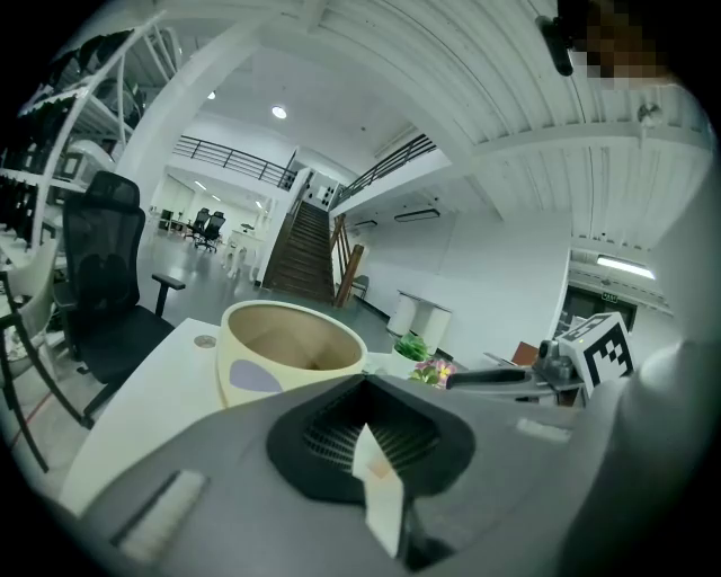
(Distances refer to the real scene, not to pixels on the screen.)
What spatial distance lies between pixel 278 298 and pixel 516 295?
326.9cm

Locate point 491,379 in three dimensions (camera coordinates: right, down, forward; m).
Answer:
(0.161, 0.110, 0.169)

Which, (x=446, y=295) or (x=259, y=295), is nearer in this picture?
(x=259, y=295)

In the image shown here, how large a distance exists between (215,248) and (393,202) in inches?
167.95

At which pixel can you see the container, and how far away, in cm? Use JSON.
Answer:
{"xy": [251, 364], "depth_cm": 11.2}

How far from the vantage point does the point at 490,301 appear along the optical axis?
2.012 meters

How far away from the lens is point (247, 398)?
11.3 centimetres

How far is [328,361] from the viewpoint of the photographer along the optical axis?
0.895 feet

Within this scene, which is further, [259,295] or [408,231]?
[408,231]

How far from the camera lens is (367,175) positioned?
3868 millimetres

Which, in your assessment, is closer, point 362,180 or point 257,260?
point 257,260

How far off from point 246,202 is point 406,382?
5886mm

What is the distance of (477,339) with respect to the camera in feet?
6.716

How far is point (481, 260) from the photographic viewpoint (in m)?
2.222

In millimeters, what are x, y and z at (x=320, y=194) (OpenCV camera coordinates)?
(-1580, -3615, 5733)

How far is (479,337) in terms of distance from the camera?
2.030 meters

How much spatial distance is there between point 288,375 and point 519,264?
2.727m

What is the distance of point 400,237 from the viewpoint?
12.335 ft
